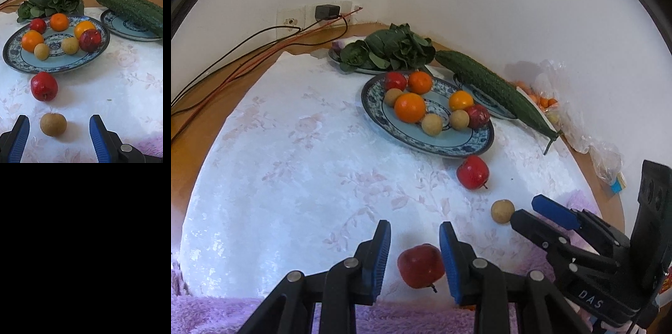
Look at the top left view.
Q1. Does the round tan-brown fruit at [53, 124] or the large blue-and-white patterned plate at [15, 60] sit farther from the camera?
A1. large blue-and-white patterned plate

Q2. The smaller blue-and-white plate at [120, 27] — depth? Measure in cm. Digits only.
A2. 26.6

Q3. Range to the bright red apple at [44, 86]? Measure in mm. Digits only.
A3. 163

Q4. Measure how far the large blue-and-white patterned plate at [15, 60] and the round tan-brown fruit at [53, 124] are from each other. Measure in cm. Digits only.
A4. 13.6

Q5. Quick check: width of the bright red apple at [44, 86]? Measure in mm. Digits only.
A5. 30

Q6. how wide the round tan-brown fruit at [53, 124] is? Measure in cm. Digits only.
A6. 2.6

